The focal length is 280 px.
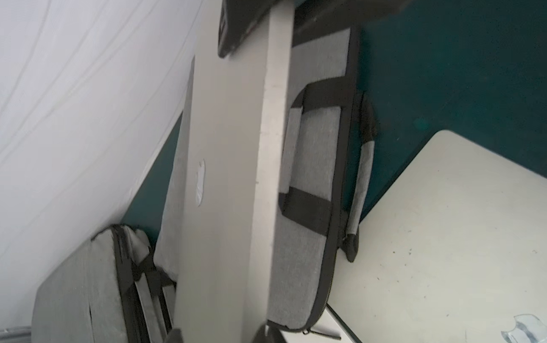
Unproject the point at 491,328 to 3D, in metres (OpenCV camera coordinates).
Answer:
(0.181, 0.126, 0.272)

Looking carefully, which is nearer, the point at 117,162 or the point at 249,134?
the point at 249,134

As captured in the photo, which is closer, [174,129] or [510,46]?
[510,46]

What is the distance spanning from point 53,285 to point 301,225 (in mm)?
505

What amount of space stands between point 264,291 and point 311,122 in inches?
11.51

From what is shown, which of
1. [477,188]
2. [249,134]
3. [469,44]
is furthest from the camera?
[469,44]

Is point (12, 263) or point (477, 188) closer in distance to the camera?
point (477, 188)

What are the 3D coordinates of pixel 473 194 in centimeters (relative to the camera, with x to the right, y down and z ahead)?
(18.1, 2.2, 30.1)

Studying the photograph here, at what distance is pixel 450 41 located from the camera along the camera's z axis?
0.35 metres

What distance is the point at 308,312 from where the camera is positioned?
0.31 meters

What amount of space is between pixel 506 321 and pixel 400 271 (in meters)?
0.08

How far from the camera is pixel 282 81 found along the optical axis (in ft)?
0.32

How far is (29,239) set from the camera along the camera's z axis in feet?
1.35

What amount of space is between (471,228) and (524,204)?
0.04 meters

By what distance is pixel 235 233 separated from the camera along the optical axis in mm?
106

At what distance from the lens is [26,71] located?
316mm

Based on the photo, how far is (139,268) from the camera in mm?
447

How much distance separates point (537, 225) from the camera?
27.6 centimetres

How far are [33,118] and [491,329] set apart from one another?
55.3cm

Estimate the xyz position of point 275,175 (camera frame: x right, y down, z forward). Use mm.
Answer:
(0, 2, 97)

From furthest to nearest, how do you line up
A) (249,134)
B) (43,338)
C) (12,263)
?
1. (43,338)
2. (12,263)
3. (249,134)

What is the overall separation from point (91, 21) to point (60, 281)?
0.45m

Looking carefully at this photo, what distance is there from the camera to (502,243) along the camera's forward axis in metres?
0.28
